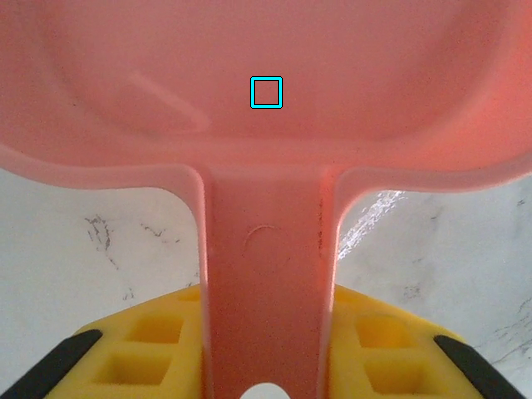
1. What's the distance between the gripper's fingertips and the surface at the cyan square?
61 mm
